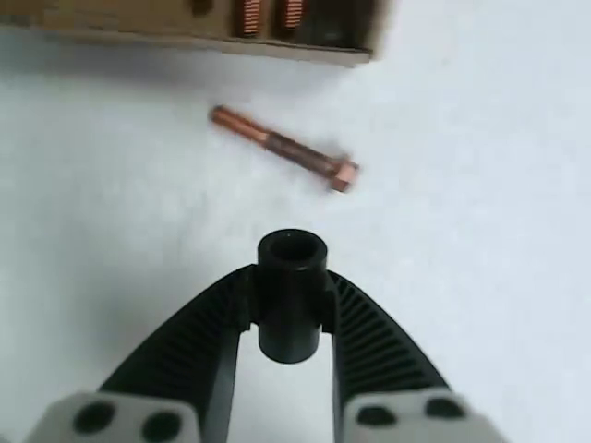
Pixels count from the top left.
<question>What's the z-distance of the sleeve at [291, 309] from the camera (mm)?</question>
<answer>122 mm.</answer>
<question>Compute the norm of the vector from the sleeve at [291, 309] to the surface at [431, 114]. Give it in mm.</question>
<answer>117 mm.</answer>
<question>I need the actual distance from the surface at [485, 86] to the surface at [99, 428], not the on-screen one. Give it in mm.</question>
<answer>185 mm.</answer>
<question>Which is the more faraway one, the surface at [552, 108] or the surface at [9, 258]?</question>
<answer>The surface at [9, 258].</answer>
<question>between the surface at [485, 86] and the surface at [99, 428] which is further from camera</question>
<answer>The surface at [485, 86].</answer>
<question>I'm trying to tell which is farther from the camera, the surface at [410, 362] or the surface at [431, 114].</question>
<answer>The surface at [431, 114].</answer>
